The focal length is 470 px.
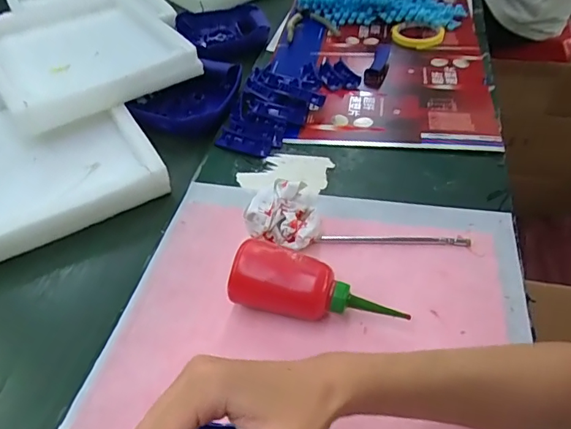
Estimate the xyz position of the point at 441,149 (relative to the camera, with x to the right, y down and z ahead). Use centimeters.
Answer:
(21.7, -9.0, 66.1)

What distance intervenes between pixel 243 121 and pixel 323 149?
0.12 m

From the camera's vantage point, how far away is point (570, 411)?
13.50 inches

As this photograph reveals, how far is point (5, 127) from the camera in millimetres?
708

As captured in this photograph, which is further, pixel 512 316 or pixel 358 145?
pixel 358 145

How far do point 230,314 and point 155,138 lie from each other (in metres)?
0.32

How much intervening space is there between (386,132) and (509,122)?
24.38 inches

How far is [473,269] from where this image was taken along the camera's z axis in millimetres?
508

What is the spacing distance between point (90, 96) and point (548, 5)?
135.4cm

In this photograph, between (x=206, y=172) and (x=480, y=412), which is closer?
(x=480, y=412)

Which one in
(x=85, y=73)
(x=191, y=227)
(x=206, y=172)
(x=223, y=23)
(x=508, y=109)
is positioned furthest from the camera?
(x=508, y=109)

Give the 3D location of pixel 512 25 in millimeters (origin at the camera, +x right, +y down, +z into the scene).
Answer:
(644, -536, 1347)

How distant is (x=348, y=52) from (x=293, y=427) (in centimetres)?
76.0

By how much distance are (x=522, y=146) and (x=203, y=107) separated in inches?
33.46

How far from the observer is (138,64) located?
77.7cm

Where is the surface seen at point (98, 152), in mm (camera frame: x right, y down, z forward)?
(-271, -90, 688)

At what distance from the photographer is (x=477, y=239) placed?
53.7cm

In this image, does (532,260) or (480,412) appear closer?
(480,412)

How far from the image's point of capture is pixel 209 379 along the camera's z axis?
0.25m

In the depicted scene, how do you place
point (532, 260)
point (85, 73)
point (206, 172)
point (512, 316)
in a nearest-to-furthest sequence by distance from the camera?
point (512, 316), point (206, 172), point (85, 73), point (532, 260)

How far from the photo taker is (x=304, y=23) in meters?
0.96

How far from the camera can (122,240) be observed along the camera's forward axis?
0.62 meters

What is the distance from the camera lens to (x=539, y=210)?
4.402 ft
